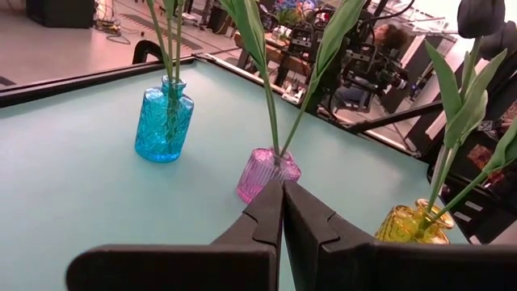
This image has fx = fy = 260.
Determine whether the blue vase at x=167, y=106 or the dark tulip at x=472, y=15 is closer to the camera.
dark tulip
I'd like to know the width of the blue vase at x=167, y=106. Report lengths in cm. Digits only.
6.1
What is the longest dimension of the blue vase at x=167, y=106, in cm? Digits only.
11.1
